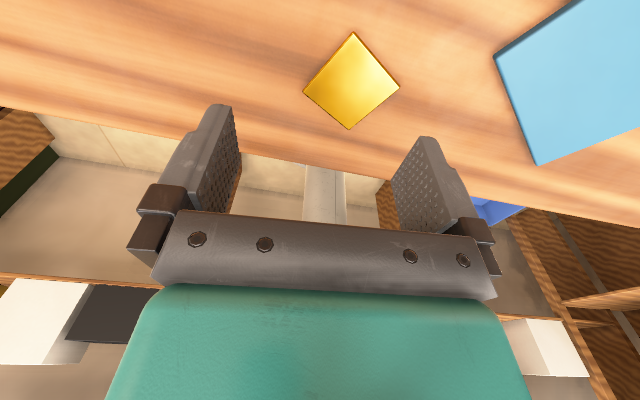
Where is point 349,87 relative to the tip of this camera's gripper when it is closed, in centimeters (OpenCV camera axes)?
(2.2, -6.6, 6.2)

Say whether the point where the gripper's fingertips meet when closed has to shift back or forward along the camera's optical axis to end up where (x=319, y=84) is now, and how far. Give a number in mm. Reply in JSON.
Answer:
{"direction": "forward", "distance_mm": 60}

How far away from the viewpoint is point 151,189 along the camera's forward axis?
0.237 feet

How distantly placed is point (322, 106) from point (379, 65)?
56 mm

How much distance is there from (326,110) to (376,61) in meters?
0.056

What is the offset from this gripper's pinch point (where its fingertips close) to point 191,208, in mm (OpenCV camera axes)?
(-48, 32, -47)

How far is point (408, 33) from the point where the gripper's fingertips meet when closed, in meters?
0.113

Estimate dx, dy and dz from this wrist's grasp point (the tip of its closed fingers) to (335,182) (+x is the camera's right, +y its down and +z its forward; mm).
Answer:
(57, -38, 741)

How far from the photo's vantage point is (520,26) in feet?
0.513

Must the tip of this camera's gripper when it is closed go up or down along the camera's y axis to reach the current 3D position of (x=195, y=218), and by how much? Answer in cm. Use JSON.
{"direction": "down", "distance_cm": 3.4}

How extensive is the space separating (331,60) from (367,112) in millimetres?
56

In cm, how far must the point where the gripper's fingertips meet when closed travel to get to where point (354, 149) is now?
13.0

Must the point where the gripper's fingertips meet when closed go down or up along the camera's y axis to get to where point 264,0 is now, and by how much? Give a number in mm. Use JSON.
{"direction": "up", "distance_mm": 102}

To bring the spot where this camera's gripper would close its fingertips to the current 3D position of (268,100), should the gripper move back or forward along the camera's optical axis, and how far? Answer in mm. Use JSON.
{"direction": "forward", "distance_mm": 77}

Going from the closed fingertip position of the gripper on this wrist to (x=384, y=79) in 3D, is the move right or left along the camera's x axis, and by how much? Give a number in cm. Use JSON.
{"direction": "right", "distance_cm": 5.0}

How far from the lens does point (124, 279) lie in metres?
1.103

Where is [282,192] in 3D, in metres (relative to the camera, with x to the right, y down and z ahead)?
(-0.267, -0.053, 1.615)

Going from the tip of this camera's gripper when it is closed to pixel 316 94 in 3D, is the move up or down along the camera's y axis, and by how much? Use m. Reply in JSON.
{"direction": "up", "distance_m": 0.062}

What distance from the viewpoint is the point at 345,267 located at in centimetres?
6.3

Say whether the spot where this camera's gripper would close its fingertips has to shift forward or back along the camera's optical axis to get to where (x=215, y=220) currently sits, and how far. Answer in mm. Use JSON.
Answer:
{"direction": "back", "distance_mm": 64}
